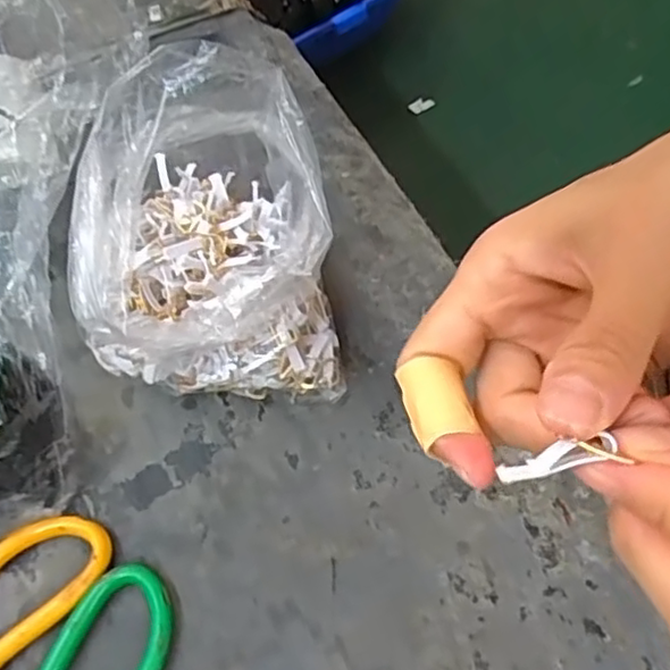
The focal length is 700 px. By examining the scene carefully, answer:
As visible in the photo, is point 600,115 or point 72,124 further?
point 600,115

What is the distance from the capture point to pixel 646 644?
30.8 cm

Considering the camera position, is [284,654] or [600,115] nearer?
[284,654]

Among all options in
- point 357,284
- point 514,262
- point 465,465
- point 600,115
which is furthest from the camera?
point 600,115

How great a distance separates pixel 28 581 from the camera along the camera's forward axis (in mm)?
346

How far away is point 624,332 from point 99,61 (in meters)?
0.326

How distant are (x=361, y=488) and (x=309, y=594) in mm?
56

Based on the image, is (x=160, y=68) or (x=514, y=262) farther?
(x=160, y=68)

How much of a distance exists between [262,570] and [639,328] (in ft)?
0.765

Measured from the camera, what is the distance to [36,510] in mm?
361

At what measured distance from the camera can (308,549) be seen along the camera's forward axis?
1.123 ft

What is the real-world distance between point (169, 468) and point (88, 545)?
0.053 meters

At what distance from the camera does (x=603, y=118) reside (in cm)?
160.1

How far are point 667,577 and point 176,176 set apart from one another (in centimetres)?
32.4

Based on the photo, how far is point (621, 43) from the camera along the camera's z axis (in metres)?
1.564

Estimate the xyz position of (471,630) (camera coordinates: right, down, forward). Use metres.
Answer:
(0.062, 0.135, 0.318)

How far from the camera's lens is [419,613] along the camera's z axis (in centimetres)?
32.3

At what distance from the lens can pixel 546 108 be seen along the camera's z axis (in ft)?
5.150

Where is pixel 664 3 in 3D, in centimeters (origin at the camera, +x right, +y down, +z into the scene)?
(75.0, -75.3, 158.0)

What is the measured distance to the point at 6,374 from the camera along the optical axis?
331 millimetres

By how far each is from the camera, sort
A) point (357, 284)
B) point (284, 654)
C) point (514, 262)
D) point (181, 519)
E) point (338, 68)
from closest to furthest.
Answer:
point (514, 262) < point (284, 654) < point (181, 519) < point (357, 284) < point (338, 68)

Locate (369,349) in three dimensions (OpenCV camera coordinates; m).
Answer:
(0.019, 0.008, 0.388)

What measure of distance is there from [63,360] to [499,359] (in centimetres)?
28.4
